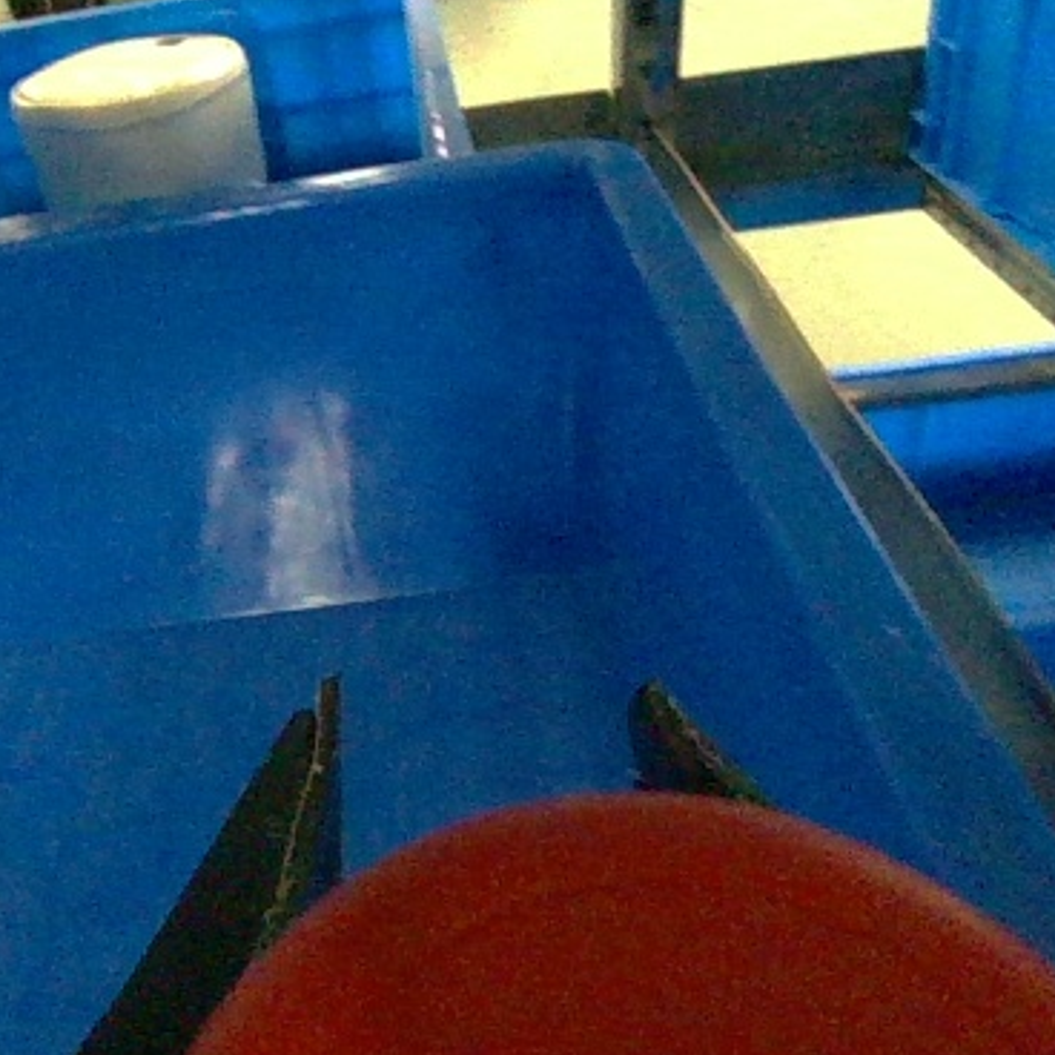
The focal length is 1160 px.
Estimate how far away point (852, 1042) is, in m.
0.06
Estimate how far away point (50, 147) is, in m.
0.69
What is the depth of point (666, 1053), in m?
0.07
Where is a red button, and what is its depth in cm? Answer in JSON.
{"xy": [683, 1004], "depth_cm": 6.6}
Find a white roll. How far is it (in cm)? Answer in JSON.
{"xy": [139, 113], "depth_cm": 66.4}
